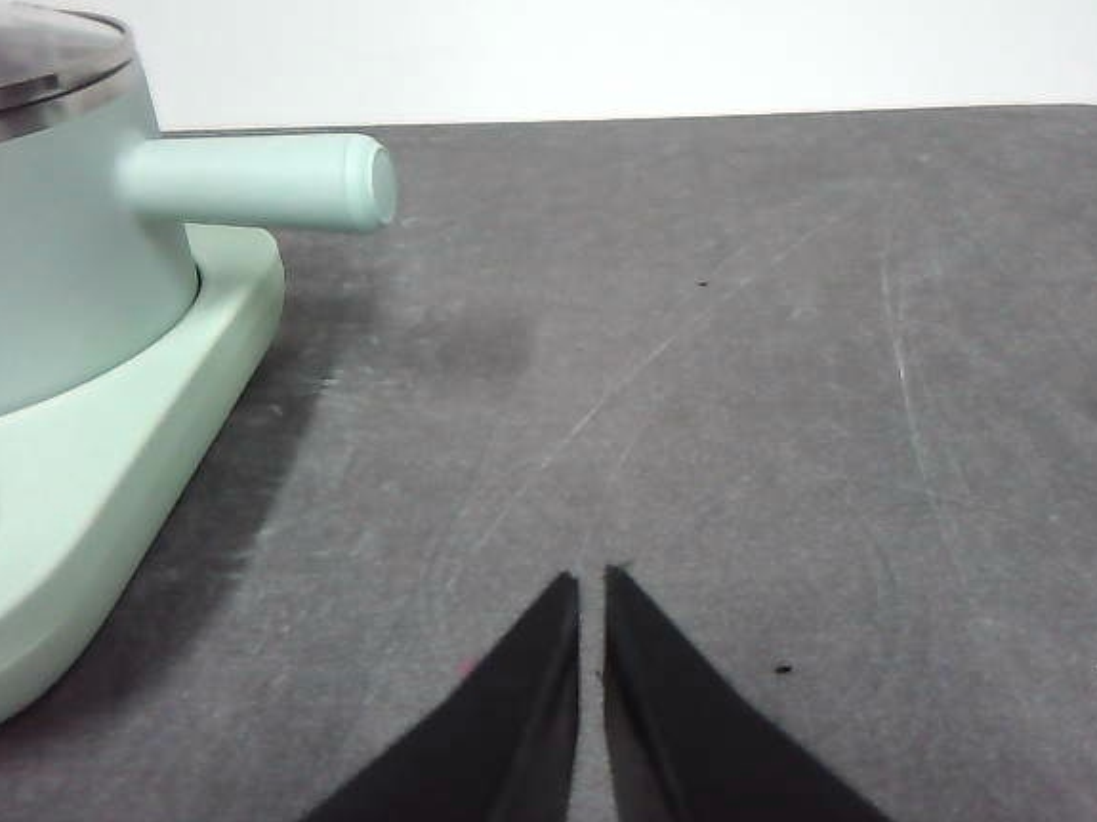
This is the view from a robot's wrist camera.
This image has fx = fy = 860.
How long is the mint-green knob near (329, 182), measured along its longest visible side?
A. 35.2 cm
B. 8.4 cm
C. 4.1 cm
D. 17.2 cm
B. 8.4 cm

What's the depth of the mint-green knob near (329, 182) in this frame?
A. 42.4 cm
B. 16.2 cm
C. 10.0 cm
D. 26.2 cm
D. 26.2 cm

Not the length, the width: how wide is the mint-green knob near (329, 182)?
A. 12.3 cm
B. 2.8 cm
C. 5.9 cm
B. 2.8 cm

